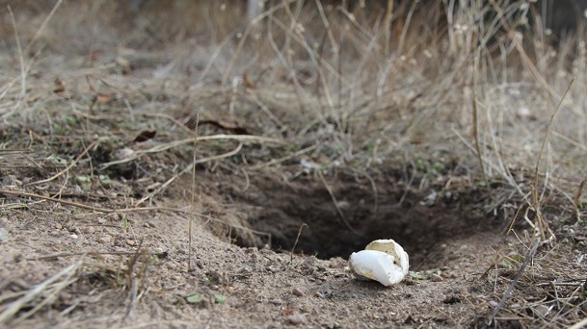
Question: Which is at less depth: the spot at pixel 280,184 or the small stick at pixel 192,199? Tell me briefly.
Answer: I'd say the small stick at pixel 192,199.

Question: Tell me the distance from the viewpoint to the spot at pixel 350,191. Round it. Tell me briefly.
Answer: Its depth is about 44 cm.

Question: Can you estimate how far the small stick at pixel 192,199 is from the spot at pixel 280,184? Round it. Tell me briefly.
Answer: That's roughly 13 cm.

Question: For the log: distance between the spot at pixel 244,168 and the spot at pixel 350,191? Round it. Tell me briefly.
Answer: 7 cm or so.

